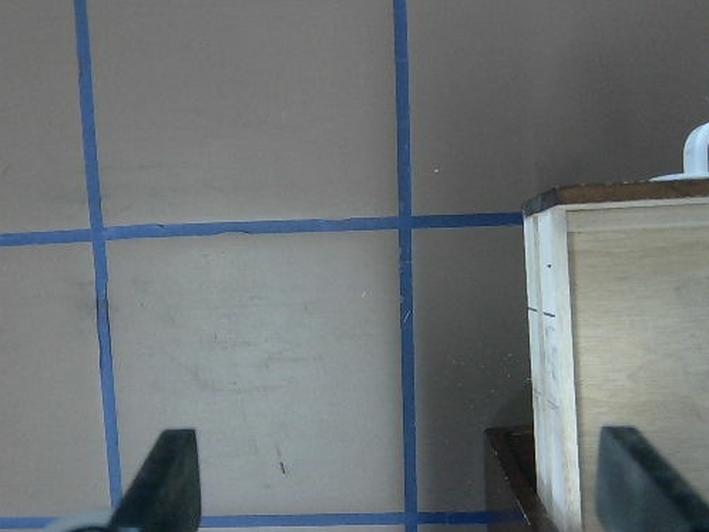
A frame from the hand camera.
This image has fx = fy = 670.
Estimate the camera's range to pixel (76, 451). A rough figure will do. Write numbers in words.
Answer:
fifty-three centimetres
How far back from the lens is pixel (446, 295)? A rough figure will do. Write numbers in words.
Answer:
fifty-one centimetres
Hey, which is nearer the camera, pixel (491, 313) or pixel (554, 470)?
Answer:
pixel (554, 470)
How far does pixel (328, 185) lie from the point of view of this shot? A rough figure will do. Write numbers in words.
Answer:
fifty centimetres
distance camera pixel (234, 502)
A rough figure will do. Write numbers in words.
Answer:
fifty-three centimetres
